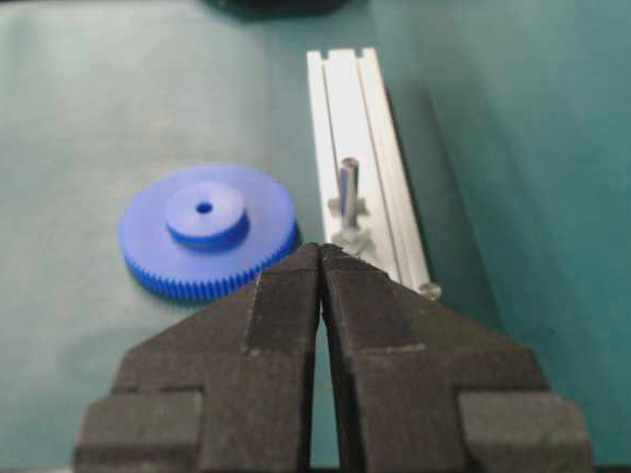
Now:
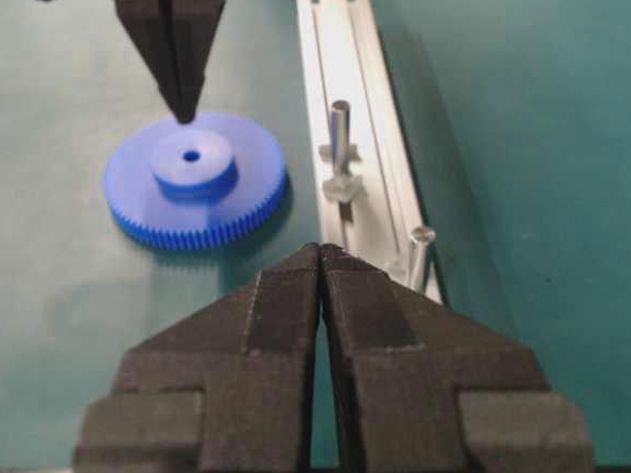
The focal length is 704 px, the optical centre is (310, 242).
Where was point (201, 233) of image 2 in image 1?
[213, 284]
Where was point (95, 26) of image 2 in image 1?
[113, 79]
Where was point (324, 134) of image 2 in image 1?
[332, 188]
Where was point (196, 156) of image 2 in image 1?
[209, 208]
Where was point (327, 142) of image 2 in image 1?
[336, 195]
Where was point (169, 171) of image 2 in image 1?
[182, 222]
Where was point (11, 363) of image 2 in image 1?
[26, 410]
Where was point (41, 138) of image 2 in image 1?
[59, 188]
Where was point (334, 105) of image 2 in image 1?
[344, 162]
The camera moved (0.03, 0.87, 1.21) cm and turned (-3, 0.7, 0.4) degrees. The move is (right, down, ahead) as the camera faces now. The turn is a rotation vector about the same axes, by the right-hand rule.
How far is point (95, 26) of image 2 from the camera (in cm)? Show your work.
Same point in image 1: (113, 79)
Lens distortion: small
With the camera's turn undone = (113, 79) rotated by (3, -0.7, -0.4) degrees = (100, 40)
Shift in y = 40 - 26 = 14 px
Pixels from centre = 40 - 242 = -202 px
Depth = (focal length * move down - pixels from centre * move ahead) / shift = (704 * 0.87 - (-202) * 1.21) / 14 = (612.48 - (-244.42)) / 14 = 856.9 / 14 = 61.2 cm
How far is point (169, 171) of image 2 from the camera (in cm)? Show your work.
Same point in image 1: (182, 222)
Lens distortion: small
With the camera's turn undone = (182, 222) rotated by (3, -0.7, -0.4) degrees = (172, 186)
Shift in y = 186 - 171 = 15 px
Pixels from centre = 186 - 242 = -56 px
Depth = (focal length * move down - pixels from centre * move ahead) / shift = (704 * 0.87 - (-56) * 1.21) / 15 = (612.48 - (-67.76)) / 15 = 680.24 / 15 = 45.3 cm
